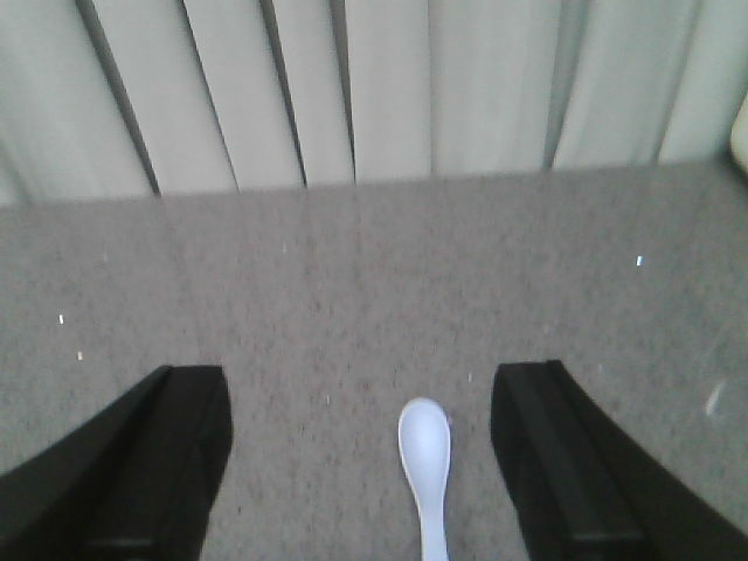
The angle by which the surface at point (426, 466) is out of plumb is 86°.
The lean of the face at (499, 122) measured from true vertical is 1°.
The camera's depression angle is 42°.
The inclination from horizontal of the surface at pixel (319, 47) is 90°.
